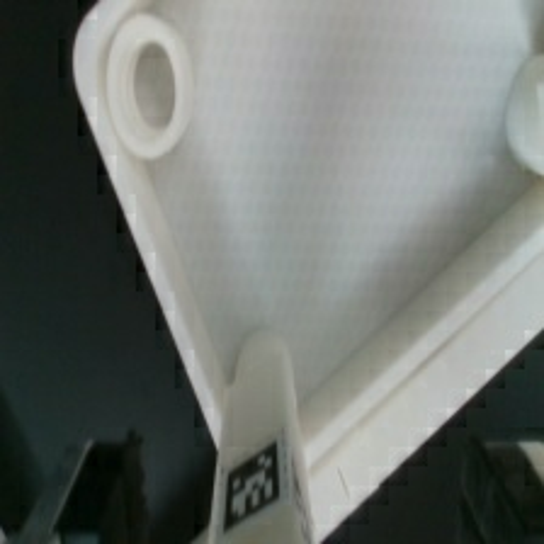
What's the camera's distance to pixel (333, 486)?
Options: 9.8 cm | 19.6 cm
19.6 cm
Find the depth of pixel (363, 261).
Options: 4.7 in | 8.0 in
8.0 in
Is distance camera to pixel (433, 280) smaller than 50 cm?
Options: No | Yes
Yes
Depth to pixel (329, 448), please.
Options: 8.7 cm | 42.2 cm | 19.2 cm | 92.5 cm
19.2 cm
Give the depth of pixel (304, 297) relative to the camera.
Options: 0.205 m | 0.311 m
0.205 m
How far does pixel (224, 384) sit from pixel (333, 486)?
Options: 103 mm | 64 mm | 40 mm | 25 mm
64 mm
